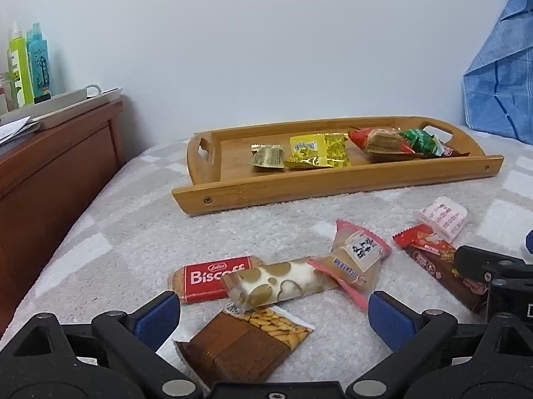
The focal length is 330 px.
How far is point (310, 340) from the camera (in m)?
0.172
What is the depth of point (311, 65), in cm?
64.4
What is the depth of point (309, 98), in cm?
67.7
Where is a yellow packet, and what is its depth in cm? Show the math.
Location: (312, 150)
Endpoints: (292, 152), (345, 149)
Size in pixels = √((345 − 292)² + (152 − 149)²) = 53 px
True size ≈ 6.1 cm
Depth = focal length × true size ÷ size in pixels = 330 × 6.1 ÷ 53 = 38.0 cm
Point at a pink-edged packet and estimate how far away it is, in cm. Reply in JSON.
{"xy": [356, 256], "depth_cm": 19.3}
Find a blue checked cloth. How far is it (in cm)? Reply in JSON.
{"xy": [525, 103], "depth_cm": 61.0}
